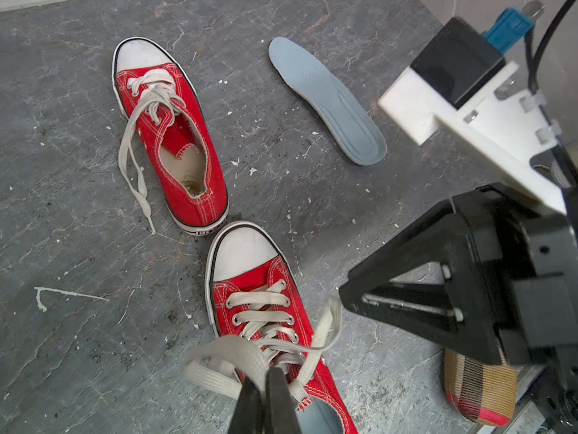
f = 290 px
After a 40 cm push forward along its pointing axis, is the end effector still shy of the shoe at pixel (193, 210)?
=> No.
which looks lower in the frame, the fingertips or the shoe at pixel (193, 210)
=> The fingertips.
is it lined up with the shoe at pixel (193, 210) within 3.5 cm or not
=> No.
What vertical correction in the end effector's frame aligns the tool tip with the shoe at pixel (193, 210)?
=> 2.2 cm down.
